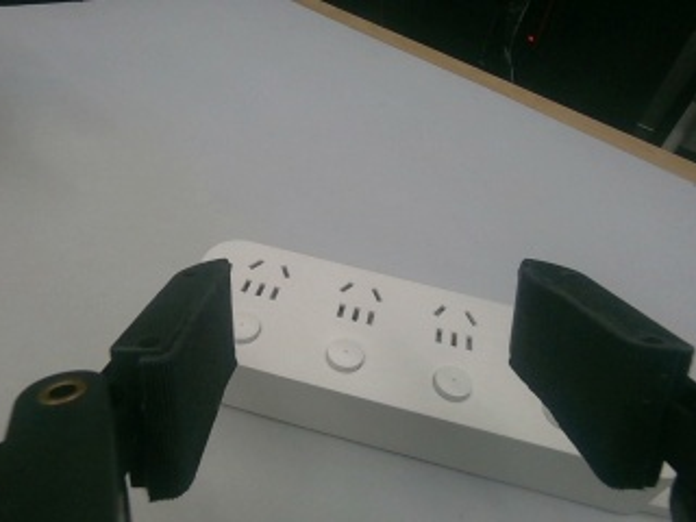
Q1. For point x=668, y=373 and point x=318, y=216, whose distance to the camera is larger?
A1. Point x=318, y=216.

Q2. For this image, determine the depth of point x=592, y=420.
A2. 79 mm.

Q3. What's the distance to point x=594, y=403 from the camera position?
A3. 78 mm.

Q4. Please tell me the depth of point x=268, y=175 as seen from the camera.
A4. 321 mm.

Q5. the depth at point x=625, y=144?
A5. 469 mm.

Q6. What's the camera depth reading for point x=31, y=251?
A6. 233 mm.

Q7. Distance between point x=31, y=251 and point x=594, y=403 please
A7. 257 mm.

